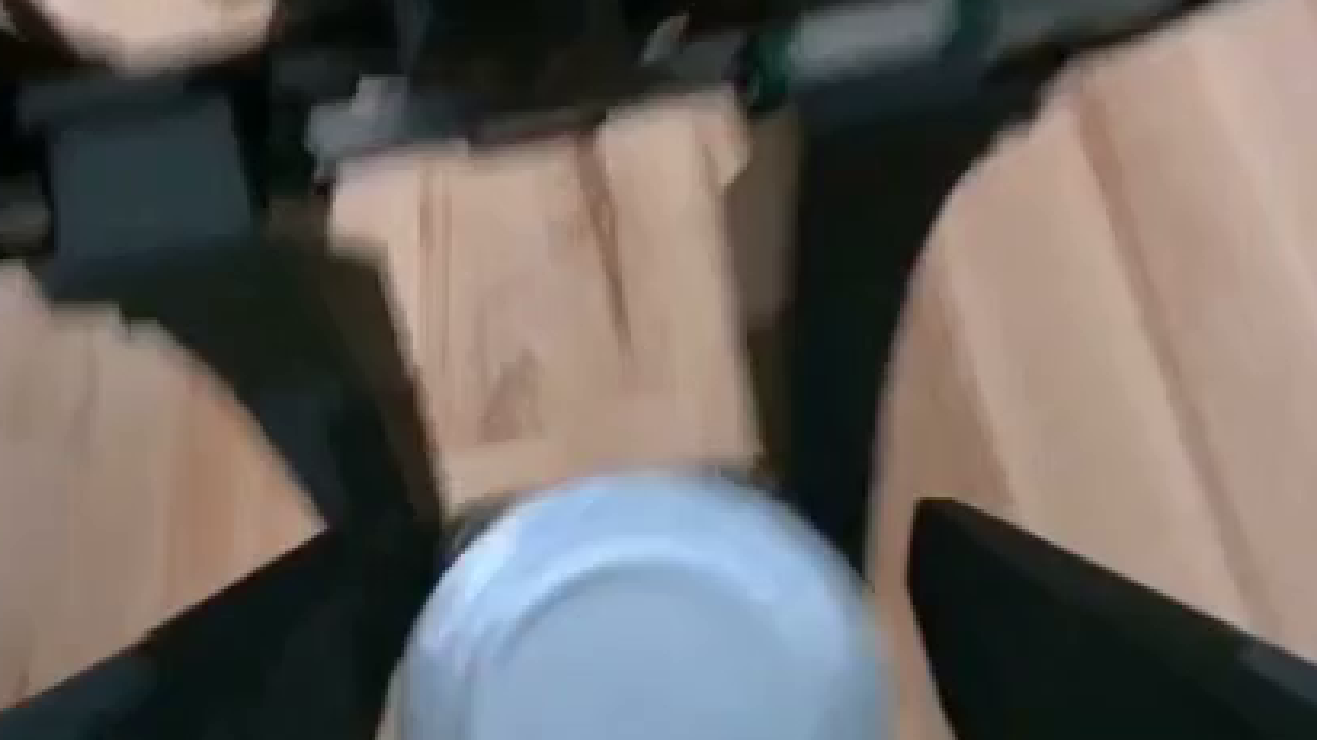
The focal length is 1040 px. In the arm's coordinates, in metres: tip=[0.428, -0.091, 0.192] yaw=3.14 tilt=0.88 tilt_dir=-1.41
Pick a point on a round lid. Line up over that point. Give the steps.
Round lid: pixel (648, 719)
Going straight down, the gripper lands at: (672, 551)
Offset right in the image ≈ -0.001 m
Offset up in the image ≈ -0.019 m
Image right, in the arm's axes = (cos(yaw), sin(yaw)) = (cos(3.14), sin(3.14)) = (-1.000, 0.002)
Image up, in the arm's axes = (-sin(yaw), cos(yaw)) = (-0.002, -1.000)
Move = offset right · image right + offset up · image up = -0.001 · (-1.000, 0.002) + (-0.019) · (-0.002, -1.000) = (0.001, 0.019) m
Goal = tip + move = (0.428, -0.091) + (0.001, 0.019) = (0.429, -0.072) m
Distance to move = √(0.001² + 0.019²) = 0.019 m
Lined up to begin with (within 0.02 m)? 0.019 < 0.02, so yes
